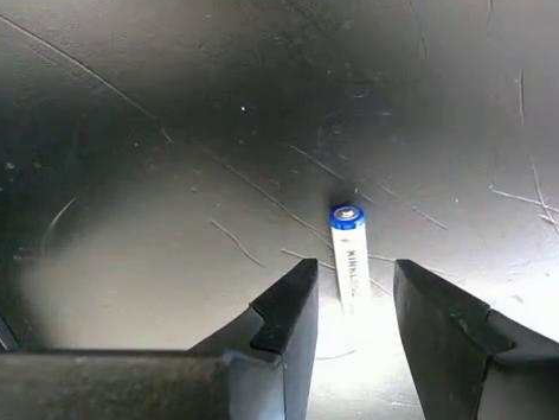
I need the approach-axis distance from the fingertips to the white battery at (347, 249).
Estimated 0.010 metres.
